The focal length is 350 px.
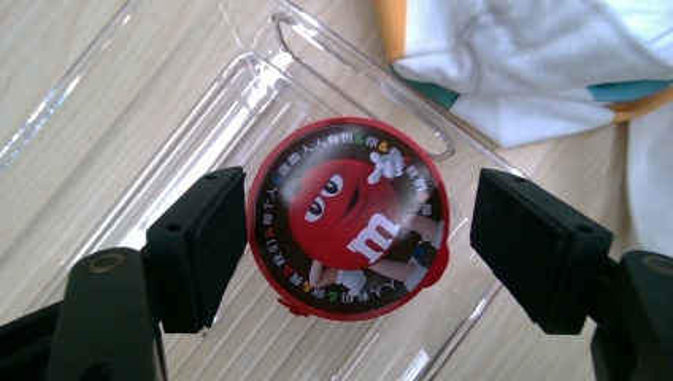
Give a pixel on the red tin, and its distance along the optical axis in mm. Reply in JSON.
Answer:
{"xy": [349, 216], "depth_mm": 95}

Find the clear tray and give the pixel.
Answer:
[262, 88]

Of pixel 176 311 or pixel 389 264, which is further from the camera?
pixel 389 264

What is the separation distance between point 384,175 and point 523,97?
0.391 feet

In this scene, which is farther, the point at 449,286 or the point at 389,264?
the point at 449,286

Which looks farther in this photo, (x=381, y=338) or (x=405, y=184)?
(x=381, y=338)

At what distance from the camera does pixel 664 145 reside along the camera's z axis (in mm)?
182

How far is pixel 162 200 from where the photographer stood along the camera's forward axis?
0.626ft

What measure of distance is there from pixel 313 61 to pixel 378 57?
1.46 inches

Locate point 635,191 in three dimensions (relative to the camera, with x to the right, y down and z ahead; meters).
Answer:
(0.155, 0.000, 0.177)

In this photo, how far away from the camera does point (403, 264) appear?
0.104m

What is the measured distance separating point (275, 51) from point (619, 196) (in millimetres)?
208

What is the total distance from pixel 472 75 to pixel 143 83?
17.6 centimetres

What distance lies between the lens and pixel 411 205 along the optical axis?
0.101m

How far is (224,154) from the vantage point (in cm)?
19.2

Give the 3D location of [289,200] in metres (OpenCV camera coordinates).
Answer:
(-0.013, 0.003, 0.093)

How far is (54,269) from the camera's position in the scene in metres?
0.188

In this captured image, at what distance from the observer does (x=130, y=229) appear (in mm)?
190

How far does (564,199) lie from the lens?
0.188m
